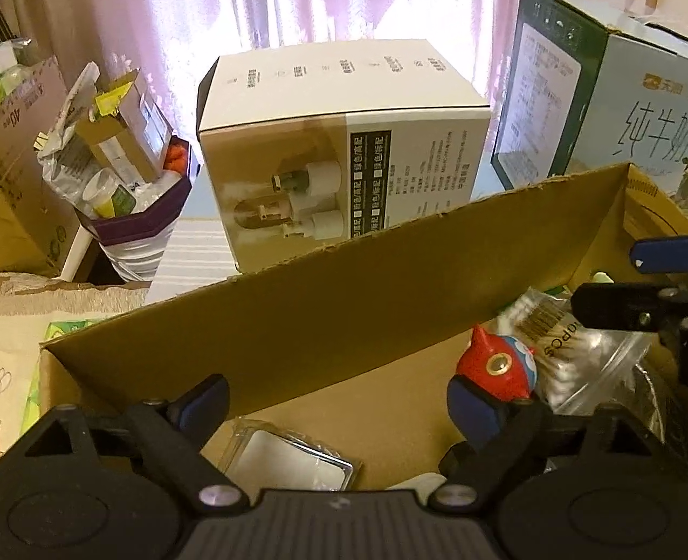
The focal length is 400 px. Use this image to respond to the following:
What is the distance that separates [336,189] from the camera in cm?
25.1

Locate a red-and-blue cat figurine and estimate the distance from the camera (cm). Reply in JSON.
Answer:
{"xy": [499, 366], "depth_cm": 18.7}

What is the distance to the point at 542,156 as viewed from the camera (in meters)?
0.28

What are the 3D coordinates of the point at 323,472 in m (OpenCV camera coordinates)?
(-0.010, 0.098, 0.190)

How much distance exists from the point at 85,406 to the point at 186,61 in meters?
1.23

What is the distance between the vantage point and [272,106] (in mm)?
219

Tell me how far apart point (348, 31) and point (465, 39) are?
34.2cm

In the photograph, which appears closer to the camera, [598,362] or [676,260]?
[676,260]

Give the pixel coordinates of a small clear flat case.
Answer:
[291,458]

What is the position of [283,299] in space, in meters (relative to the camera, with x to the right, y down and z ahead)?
(-0.024, 0.008, 0.163)

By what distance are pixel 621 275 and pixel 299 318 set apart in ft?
0.72

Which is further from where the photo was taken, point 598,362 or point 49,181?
point 49,181

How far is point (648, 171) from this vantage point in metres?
0.25

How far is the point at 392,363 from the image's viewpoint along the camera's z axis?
0.26 m

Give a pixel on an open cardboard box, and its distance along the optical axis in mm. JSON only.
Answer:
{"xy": [350, 307], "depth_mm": 187}

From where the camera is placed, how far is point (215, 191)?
23.6cm

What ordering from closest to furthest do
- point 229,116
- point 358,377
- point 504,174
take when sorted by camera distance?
point 229,116, point 358,377, point 504,174

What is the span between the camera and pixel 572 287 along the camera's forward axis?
0.28 m

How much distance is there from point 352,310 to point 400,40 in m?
0.23

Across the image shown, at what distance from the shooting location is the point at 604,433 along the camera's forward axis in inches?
2.85
